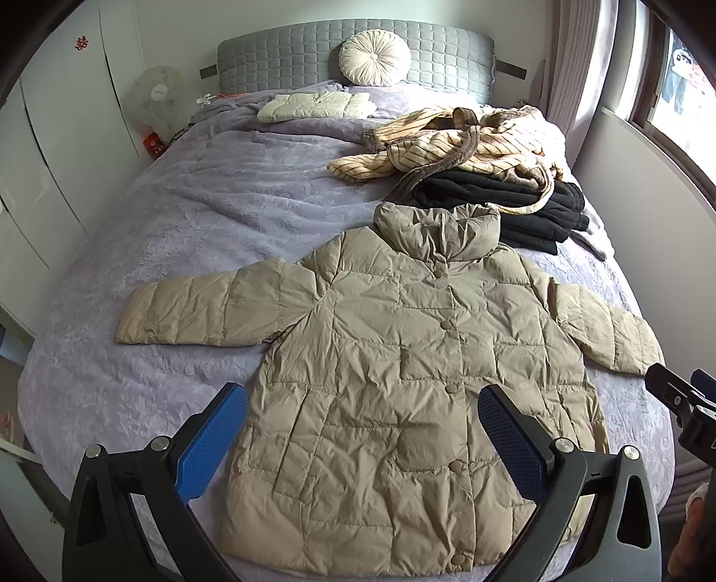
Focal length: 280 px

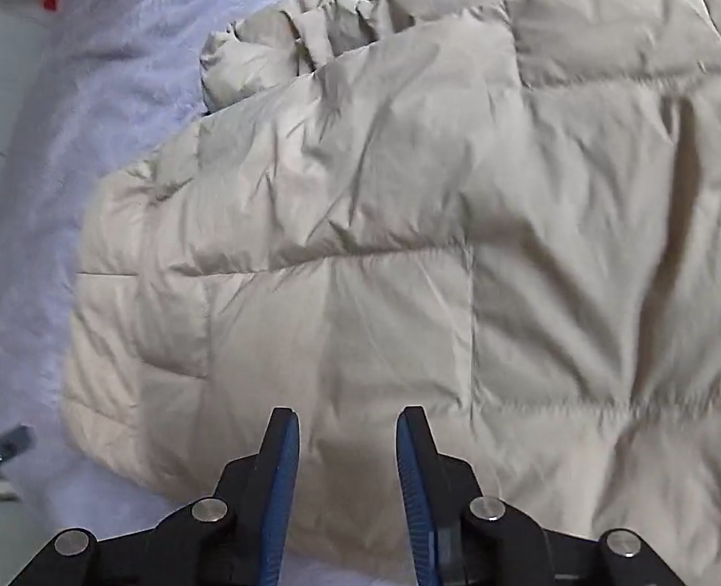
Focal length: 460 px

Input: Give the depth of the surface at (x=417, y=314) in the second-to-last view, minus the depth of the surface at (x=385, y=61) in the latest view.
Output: 18.1 centimetres
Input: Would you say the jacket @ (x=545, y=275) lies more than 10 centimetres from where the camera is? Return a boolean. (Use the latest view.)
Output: true
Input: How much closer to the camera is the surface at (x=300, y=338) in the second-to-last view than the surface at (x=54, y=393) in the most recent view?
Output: 21.2 centimetres
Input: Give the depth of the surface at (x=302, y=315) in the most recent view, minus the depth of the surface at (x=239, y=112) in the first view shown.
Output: -73.0 centimetres
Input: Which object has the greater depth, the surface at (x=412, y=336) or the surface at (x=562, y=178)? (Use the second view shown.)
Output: the surface at (x=412, y=336)
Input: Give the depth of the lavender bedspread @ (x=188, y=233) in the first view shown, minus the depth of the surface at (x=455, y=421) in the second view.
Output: 37.9 centimetres
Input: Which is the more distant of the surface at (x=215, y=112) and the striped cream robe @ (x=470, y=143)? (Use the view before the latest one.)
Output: the surface at (x=215, y=112)
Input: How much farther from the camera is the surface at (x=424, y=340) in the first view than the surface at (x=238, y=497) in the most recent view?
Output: 28.3 centimetres
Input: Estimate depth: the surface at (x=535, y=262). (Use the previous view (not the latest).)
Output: 46.0 centimetres
